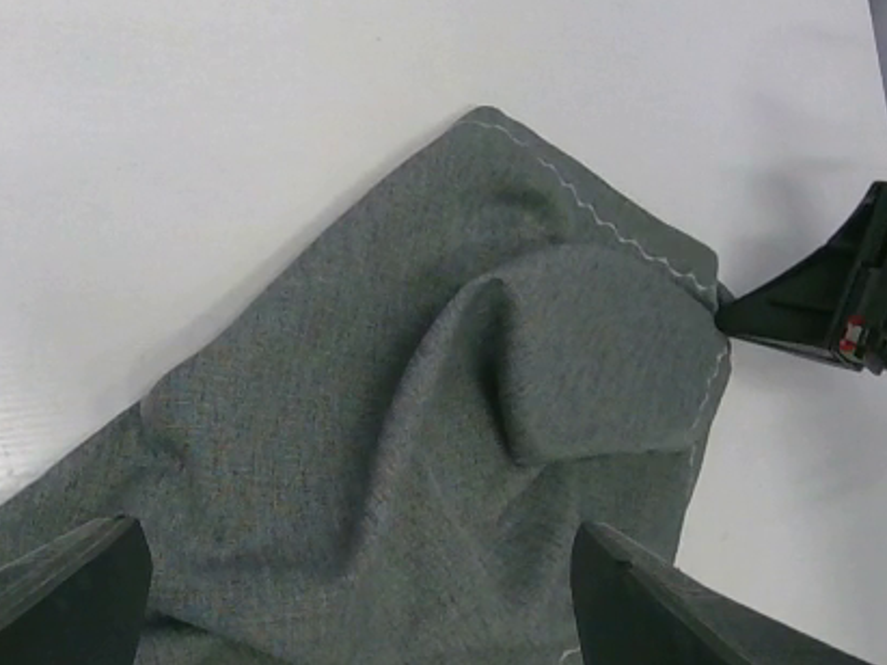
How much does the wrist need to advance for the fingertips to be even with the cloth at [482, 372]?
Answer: The forward offset of the cloth from the gripper's fingertips along the gripper's pointing direction is 0.202 m.
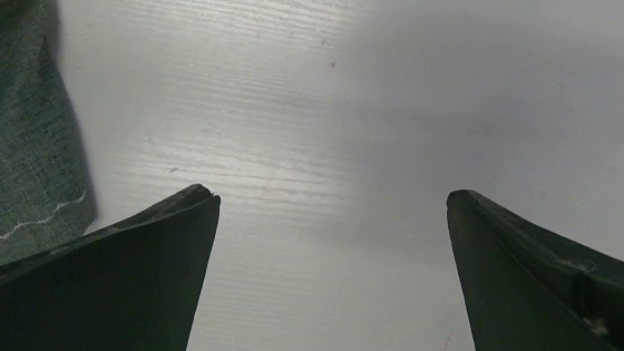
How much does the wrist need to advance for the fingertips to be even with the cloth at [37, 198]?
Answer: The forward offset of the cloth at [37, 198] from the gripper's fingertips along the gripper's pointing direction is 0.054 m.
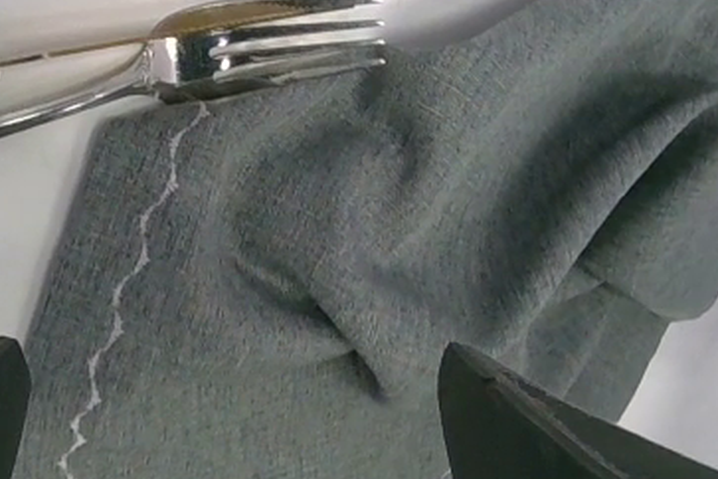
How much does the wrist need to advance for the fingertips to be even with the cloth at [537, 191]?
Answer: The forward offset of the cloth from the gripper's fingertips along the gripper's pointing direction is 0.143 m.
